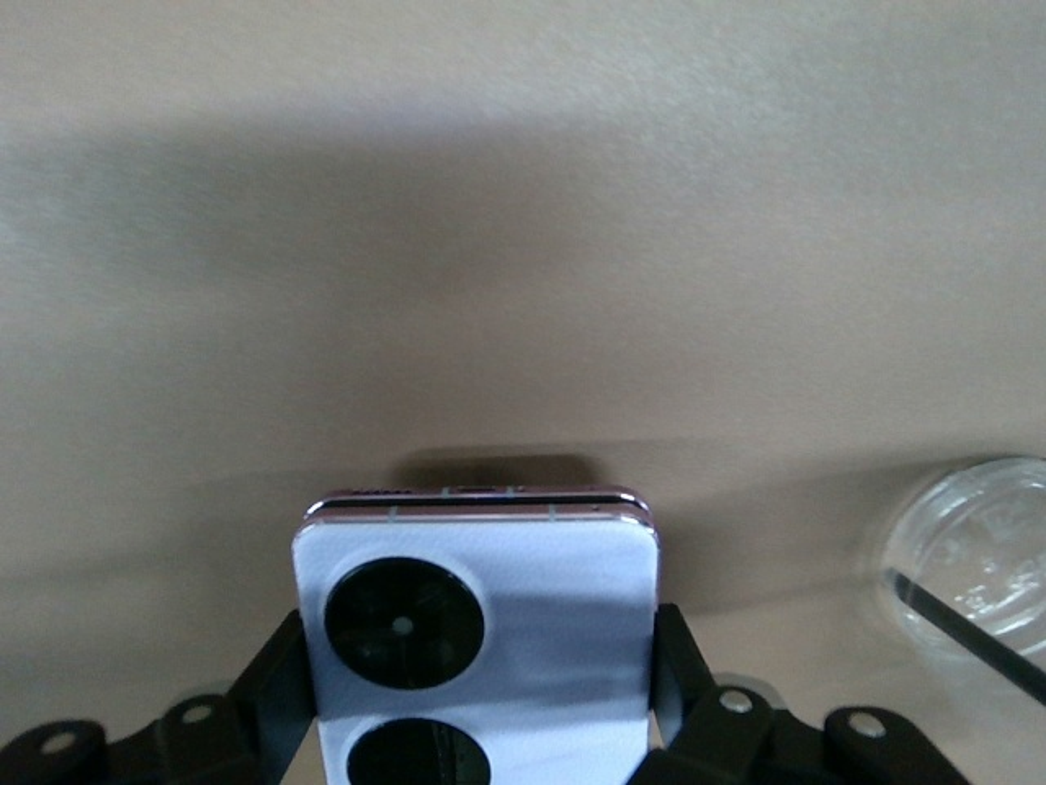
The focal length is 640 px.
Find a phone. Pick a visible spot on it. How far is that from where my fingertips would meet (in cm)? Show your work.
Where the fingertips would meet: at (485, 625), depth ≈ 16.4 cm
Phone: at (474, 604), depth ≈ 12.7 cm
Ahead = object depth − fingertip depth = 12.7 − 16.4 = -3.7 cm
Right of the fingertips ≈ 0.0 cm
Down from the fingertips ≈ -1.8 cm
Distance = √(ahead² + right² + down²) = √((-3.7)² + 0.0² + (-1.8)²) = 4.1 cm
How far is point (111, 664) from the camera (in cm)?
16.8
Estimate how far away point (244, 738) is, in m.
0.103
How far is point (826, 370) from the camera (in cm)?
15.1
